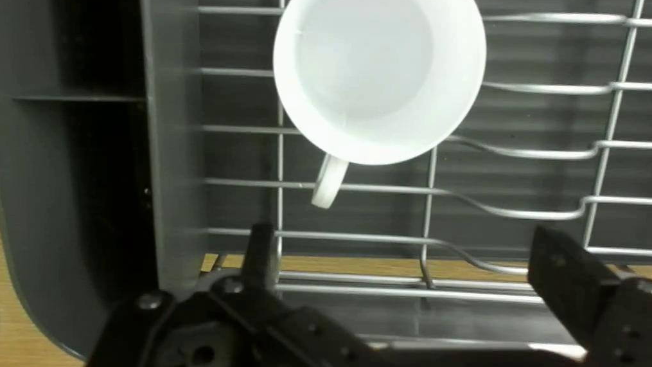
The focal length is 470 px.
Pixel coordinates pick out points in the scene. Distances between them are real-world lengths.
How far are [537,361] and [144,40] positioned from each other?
137mm

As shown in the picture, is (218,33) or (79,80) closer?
(79,80)

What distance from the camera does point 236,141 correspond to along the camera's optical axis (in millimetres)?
270

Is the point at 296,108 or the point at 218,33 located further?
the point at 218,33

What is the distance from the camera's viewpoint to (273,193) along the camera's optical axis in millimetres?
279

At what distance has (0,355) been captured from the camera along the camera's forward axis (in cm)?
36.7

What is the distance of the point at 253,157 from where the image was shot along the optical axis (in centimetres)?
27.2

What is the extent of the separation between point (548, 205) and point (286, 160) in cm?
15.8

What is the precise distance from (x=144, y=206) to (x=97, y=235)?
0.172 ft

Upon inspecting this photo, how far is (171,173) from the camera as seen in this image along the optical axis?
178 mm

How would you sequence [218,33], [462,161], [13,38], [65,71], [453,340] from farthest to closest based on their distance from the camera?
[462,161] > [218,33] > [453,340] > [65,71] > [13,38]

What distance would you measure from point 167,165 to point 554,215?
0.727 feet

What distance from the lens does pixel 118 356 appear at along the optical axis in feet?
0.294

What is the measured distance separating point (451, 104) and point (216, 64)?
138 millimetres

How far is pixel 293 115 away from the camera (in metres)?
0.168

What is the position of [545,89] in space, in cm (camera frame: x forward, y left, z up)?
(22.3, -10.3, 4.4)

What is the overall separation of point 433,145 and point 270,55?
0.400 ft

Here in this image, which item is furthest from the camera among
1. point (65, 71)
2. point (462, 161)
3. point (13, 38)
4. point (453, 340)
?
point (462, 161)

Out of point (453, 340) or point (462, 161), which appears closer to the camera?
point (453, 340)

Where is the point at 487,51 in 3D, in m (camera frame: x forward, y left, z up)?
(0.255, -0.087, 0.071)

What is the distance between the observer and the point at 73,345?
7.07 inches

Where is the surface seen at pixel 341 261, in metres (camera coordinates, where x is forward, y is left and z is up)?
(0.293, -0.009, -0.049)

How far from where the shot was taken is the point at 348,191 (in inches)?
11.01
